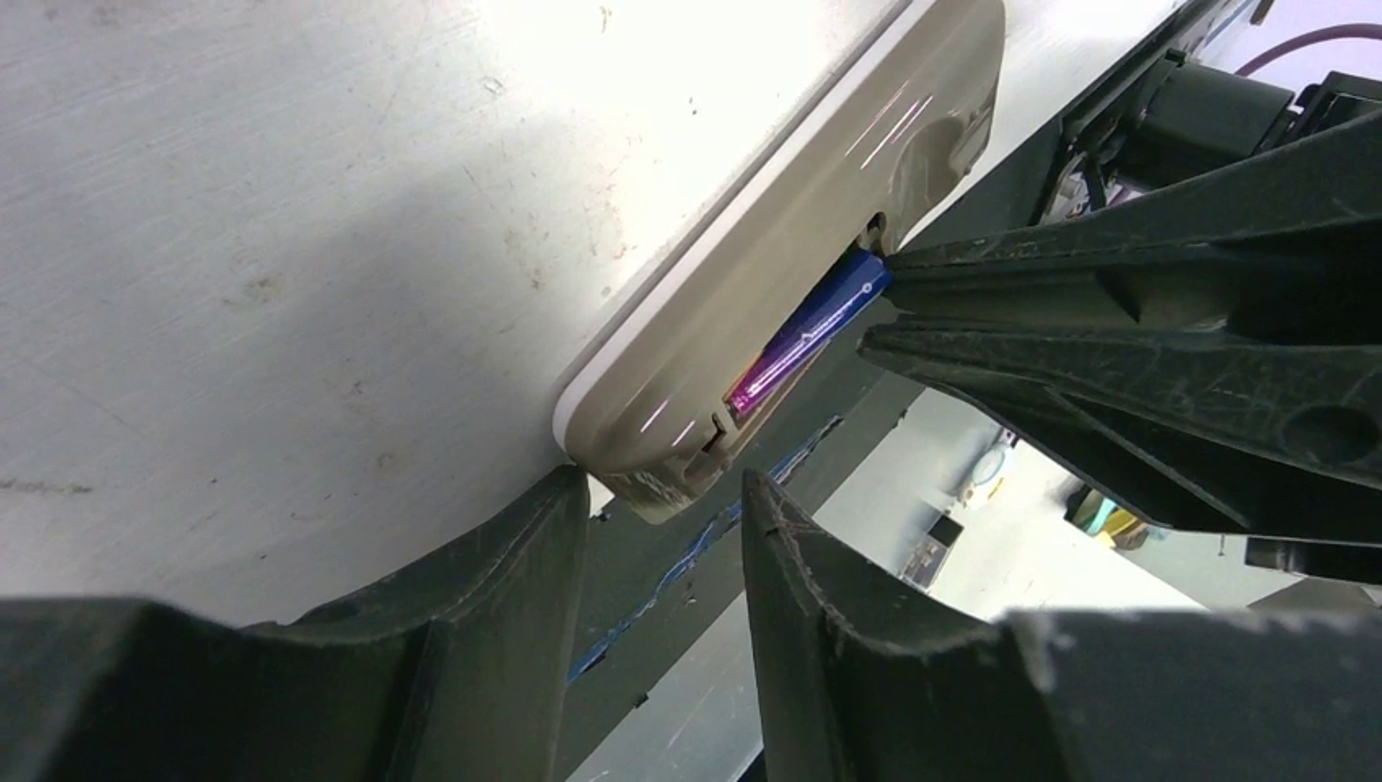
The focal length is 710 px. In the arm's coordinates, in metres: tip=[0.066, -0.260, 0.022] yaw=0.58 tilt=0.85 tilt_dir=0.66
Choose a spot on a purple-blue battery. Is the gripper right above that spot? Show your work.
Purple-blue battery: at (856, 281)
Going straight down, the gripper lands at: (662, 479)
Gap right in the image ≈ 0.049 m
Gap up in the image ≈ 0.030 m
Image right, in the arm's axes = (cos(yaw), sin(yaw)) = (cos(0.58), sin(0.58)) = (0.836, 0.548)
Image up, in the arm's axes = (-sin(yaw), cos(yaw)) = (-0.548, 0.836)
Move = gap right * image right + gap up * image up = 0.049 * (0.836, 0.548) + 0.030 * (-0.548, 0.836) = (0.025, 0.052) m
Goal = tip + move = (0.066, -0.260) + (0.025, 0.052) = (0.091, -0.208) m
Length of the move = sqrt(0.025^2 + 0.052^2) = 0.058 m
Lined up (within 0.02 m)? 0.058 >= 0.02, so no
